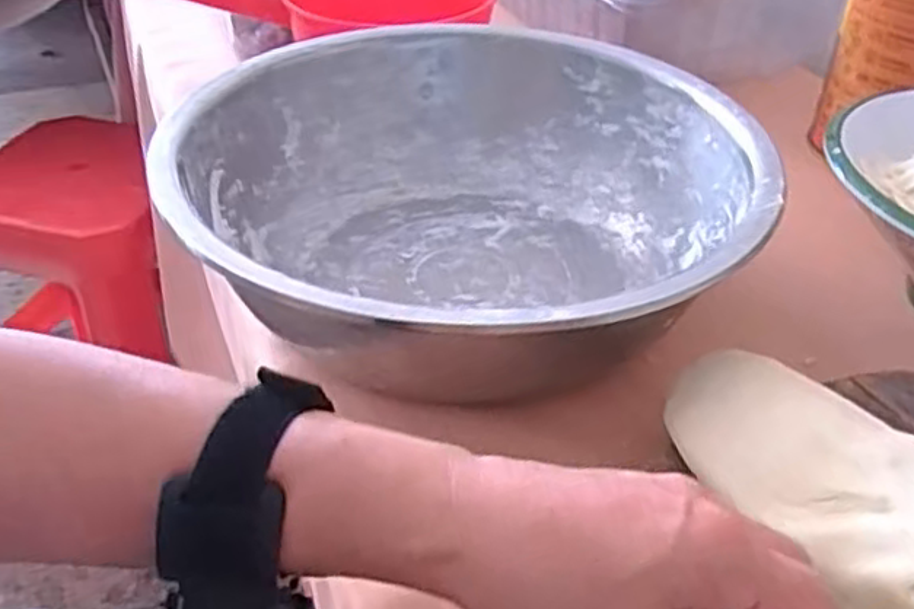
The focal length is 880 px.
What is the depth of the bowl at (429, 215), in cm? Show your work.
Endpoints: (150, 199), (787, 199)
True size ≈ 38.5 cm
Size in the image = 787 − 150 = 637 px
Depth = focal length × true size ÷ size in the image = 880 × 38.5 ÷ 637 = 53.2 cm
